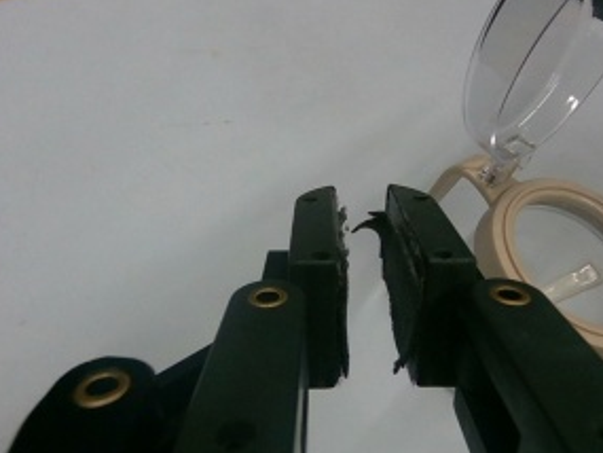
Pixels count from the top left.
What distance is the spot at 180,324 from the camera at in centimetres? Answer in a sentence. From the viewpoint of this photo, the spot at 180,324 is 23.0 centimetres away.
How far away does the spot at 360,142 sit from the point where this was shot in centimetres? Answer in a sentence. Looking through the camera, the spot at 360,142 is about 32.5 centimetres away.
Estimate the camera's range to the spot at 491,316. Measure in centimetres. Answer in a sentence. The range from the camera to the spot at 491,316 is 6.9 centimetres.
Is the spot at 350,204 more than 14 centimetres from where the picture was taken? Yes
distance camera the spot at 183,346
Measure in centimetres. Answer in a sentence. By my estimate, the spot at 183,346 is 22.4 centimetres from the camera.
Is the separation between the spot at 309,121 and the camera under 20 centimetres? No
